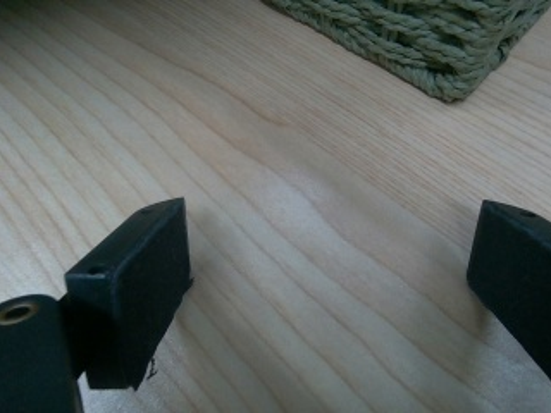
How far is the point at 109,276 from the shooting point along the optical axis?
0.061m

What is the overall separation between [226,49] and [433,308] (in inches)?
4.66

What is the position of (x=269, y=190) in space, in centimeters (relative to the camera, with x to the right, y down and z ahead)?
(-0.2, -0.5, 11.6)

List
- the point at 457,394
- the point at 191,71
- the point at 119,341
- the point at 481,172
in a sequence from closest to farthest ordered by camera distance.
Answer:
the point at 119,341
the point at 457,394
the point at 481,172
the point at 191,71

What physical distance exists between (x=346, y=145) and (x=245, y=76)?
0.157ft

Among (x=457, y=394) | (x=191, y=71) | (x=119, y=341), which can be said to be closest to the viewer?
(x=119, y=341)

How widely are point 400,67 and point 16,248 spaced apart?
0.136m

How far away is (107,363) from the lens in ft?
0.214

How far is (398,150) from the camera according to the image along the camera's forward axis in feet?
0.394

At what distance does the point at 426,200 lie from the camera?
11.1 centimetres

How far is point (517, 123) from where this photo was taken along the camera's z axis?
123 millimetres

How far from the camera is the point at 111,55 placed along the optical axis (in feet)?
0.485

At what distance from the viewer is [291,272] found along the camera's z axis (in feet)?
0.338

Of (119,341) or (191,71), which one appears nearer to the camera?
(119,341)

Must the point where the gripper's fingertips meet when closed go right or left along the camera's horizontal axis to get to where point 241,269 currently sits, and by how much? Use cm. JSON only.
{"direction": "left", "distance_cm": 2.3}

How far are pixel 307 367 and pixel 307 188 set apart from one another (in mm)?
51

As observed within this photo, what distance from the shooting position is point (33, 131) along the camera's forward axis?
131 millimetres

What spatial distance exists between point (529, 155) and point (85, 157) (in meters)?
0.144

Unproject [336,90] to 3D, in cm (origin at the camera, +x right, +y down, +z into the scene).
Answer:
(2.2, -4.2, 13.4)

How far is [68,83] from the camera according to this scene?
14.2cm

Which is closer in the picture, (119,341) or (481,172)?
(119,341)

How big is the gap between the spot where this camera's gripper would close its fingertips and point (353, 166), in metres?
0.023

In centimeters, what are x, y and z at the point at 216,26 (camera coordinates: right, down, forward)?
(-2.4, -7.3, 15.3)

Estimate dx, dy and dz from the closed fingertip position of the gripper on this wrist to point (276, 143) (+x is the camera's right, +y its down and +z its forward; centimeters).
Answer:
(-1.3, -2.7, 1.2)

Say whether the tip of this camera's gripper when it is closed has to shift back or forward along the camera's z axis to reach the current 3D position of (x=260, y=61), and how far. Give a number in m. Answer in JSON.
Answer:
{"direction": "forward", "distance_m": 0.031}

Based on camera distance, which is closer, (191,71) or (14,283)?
(14,283)

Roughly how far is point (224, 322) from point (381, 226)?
51 mm
